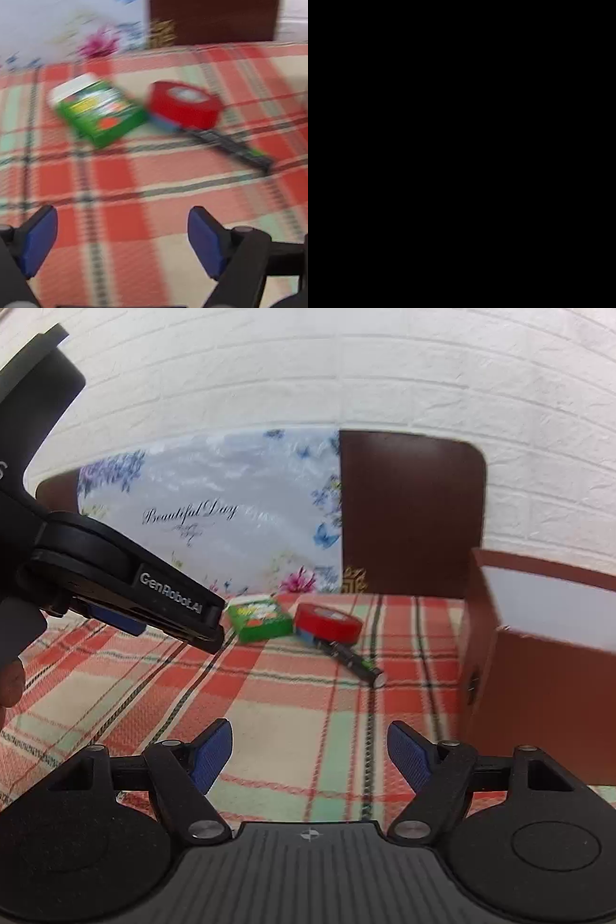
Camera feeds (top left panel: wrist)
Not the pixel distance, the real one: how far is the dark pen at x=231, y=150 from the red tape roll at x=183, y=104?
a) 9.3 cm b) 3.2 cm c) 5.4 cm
c
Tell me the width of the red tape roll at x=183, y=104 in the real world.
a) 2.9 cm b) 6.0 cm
b
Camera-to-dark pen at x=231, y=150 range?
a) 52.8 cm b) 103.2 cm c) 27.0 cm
c
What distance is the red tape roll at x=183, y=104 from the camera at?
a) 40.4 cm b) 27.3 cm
b
